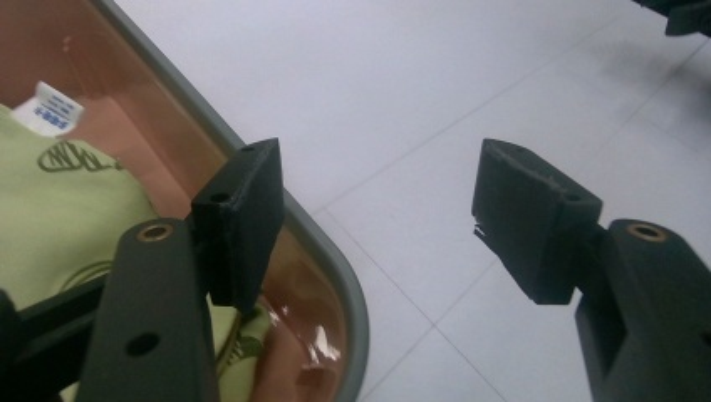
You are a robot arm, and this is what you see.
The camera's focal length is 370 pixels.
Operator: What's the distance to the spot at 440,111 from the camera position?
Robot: About 29.6 cm from the camera.
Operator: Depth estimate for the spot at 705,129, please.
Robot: It's about 34.4 cm away.
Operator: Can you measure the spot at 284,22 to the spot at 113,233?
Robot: Around 25.6 cm.
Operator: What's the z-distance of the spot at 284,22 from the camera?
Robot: About 33.0 cm.
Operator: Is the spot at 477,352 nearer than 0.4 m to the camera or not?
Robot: Yes
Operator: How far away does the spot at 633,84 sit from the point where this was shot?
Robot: Somewhere near 37.0 cm.
